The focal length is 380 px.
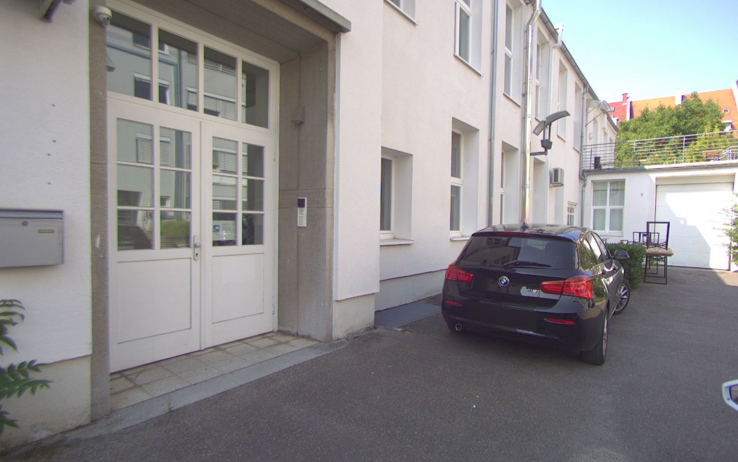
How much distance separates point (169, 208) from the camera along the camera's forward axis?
3.76m

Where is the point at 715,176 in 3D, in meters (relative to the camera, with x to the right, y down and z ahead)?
(13.93, -2.09, 15.21)

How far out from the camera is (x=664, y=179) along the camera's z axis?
16.2 m

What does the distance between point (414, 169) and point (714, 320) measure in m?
5.17

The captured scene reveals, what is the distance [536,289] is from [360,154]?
247 centimetres

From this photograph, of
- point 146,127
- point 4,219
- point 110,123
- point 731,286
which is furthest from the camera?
point 731,286

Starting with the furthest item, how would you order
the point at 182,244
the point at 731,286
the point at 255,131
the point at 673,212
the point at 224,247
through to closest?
the point at 673,212
the point at 731,286
the point at 255,131
the point at 224,247
the point at 182,244

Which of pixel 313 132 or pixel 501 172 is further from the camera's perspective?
pixel 501 172

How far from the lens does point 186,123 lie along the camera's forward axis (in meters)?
3.85

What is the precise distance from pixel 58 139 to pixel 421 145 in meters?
5.46

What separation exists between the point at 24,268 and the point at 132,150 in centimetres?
548

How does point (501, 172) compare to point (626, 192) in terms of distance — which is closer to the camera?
point (501, 172)

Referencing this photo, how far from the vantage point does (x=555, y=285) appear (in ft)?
12.2

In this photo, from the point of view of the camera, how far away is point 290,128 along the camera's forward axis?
15.1 feet

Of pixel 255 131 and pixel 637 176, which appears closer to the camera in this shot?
pixel 255 131

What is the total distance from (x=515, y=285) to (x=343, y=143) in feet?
7.91

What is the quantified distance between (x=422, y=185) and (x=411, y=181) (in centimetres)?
39

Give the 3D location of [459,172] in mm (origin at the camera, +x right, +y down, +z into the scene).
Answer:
(2150, -1322, 8995)

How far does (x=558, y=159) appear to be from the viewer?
1491 cm

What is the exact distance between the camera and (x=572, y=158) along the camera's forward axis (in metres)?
16.8

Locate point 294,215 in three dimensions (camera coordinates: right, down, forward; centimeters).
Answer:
(-89, -18, 454)

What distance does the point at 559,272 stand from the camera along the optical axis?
367 cm

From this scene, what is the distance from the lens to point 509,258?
12.8 feet
